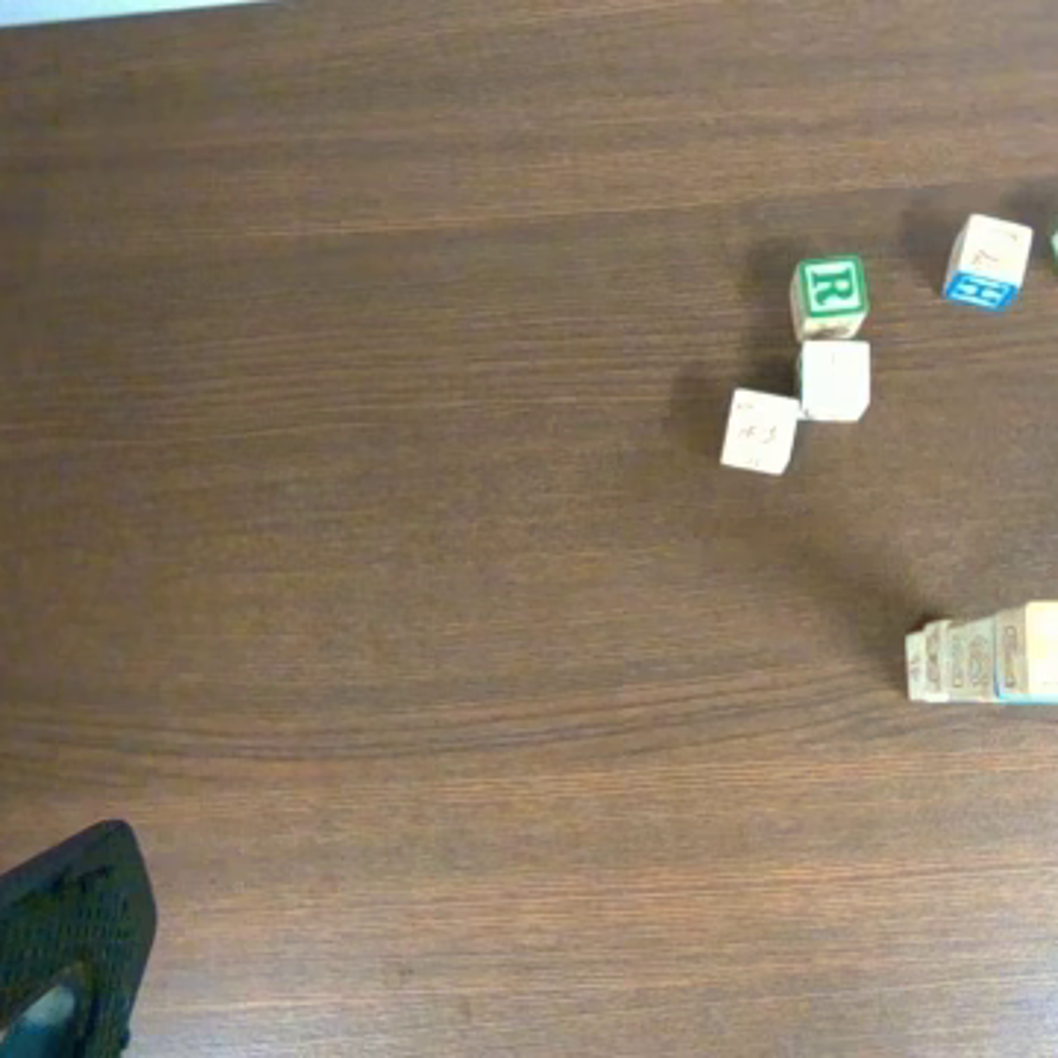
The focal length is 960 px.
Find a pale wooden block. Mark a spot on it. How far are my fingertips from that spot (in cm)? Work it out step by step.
Where the fingertips would meet: pixel (618, 868), depth ≈ 9.5 cm
Pale wooden block: pixel (762, 415), depth ≈ 43.9 cm
Ahead = object depth − fingertip depth = 43.9 − 9.5 = 34.4 cm
Right of the fingertips ≈ 6.3 cm
Down from the fingertips ≈ -8.7 cm
Distance = √(ahead² + right² + down²) = √(34.4² + 6.3² + (-8.7)²) = 36.0 cm
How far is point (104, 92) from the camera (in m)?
0.523
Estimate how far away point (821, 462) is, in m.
0.465
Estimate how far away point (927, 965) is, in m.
0.421
